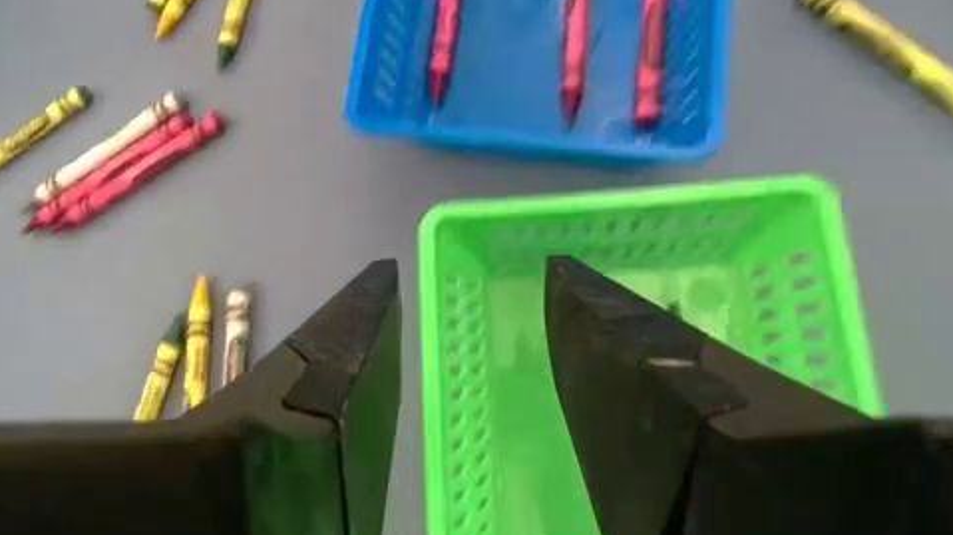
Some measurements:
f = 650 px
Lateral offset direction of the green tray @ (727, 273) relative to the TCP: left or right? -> right
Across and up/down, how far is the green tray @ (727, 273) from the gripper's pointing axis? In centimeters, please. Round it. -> 10 cm to the right, 5 cm down
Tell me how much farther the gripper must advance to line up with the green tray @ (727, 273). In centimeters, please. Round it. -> 10 cm
